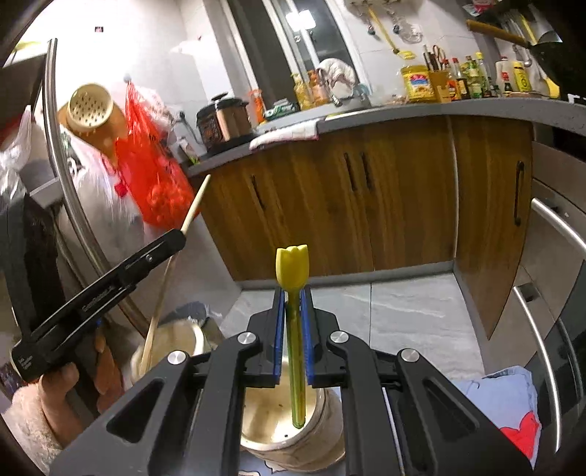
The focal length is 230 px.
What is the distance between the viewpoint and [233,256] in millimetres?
1224

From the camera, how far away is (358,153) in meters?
0.78

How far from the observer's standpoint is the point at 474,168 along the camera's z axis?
51.5 cm

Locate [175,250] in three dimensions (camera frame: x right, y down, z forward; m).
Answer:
(-0.094, 0.008, 0.169)

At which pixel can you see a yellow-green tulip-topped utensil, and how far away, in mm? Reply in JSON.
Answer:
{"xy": [292, 267], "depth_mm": 119}

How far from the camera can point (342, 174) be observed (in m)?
0.84

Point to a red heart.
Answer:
(524, 434)

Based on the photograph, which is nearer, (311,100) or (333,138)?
(333,138)

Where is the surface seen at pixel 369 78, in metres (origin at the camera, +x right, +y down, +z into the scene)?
(0.463, -0.944, 1.008)

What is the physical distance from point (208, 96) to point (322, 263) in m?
1.27

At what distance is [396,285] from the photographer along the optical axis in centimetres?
101.6

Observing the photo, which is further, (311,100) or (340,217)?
(311,100)

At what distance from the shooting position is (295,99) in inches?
51.26

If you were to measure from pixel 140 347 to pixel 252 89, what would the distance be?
1.69 metres

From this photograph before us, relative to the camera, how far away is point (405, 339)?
0.75m

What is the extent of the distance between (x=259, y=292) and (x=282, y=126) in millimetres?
1042

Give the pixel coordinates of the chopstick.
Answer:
[195, 203]

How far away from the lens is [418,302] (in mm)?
879

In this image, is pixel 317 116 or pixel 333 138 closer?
pixel 333 138

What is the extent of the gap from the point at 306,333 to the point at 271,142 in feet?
2.78
